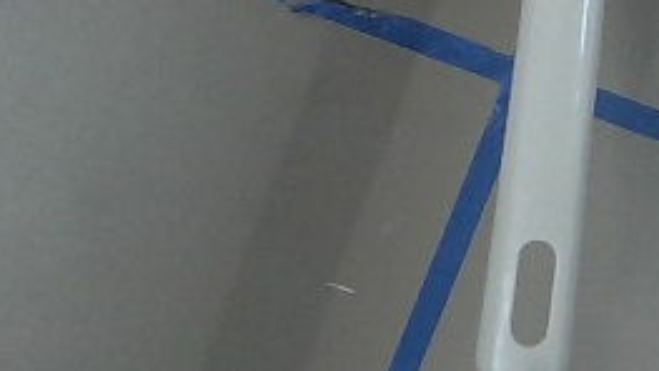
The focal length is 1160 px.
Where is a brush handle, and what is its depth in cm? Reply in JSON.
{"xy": [534, 249], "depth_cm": 31.1}
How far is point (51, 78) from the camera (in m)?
0.38
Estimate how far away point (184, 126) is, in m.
0.39
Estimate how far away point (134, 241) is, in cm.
39.2
